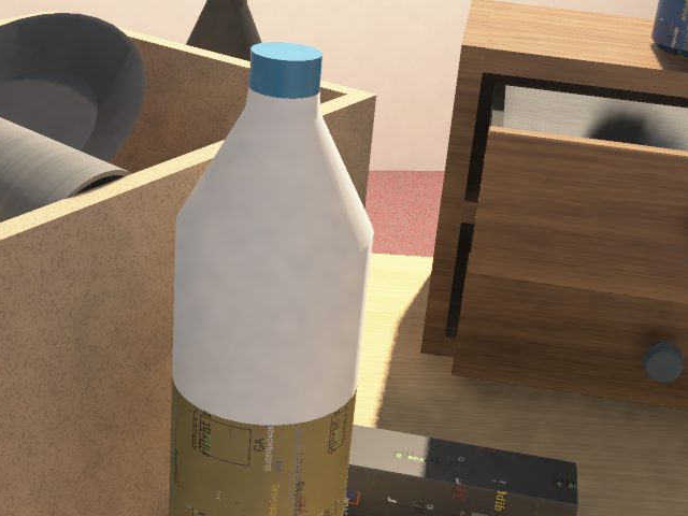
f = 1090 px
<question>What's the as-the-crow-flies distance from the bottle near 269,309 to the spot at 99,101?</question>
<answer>About 31.8 cm apart.</answer>
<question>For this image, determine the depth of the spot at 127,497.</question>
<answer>Around 62.0 cm.</answer>
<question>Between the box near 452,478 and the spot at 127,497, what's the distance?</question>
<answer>My estimate is 19.1 cm.</answer>
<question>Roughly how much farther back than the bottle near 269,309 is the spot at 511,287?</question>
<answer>by 31.1 cm</answer>
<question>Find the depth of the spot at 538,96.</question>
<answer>About 81.7 cm.</answer>
